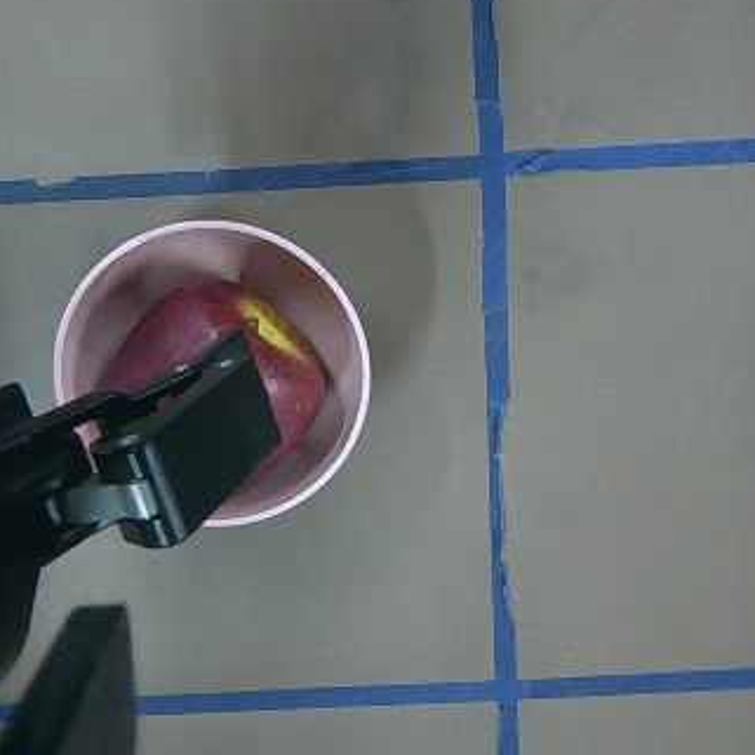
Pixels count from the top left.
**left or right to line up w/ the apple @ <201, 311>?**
left

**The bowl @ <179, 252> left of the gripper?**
yes

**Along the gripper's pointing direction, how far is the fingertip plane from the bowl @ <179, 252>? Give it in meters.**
about 0.271m

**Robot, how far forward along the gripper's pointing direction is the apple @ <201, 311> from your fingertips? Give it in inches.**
about 10.2in

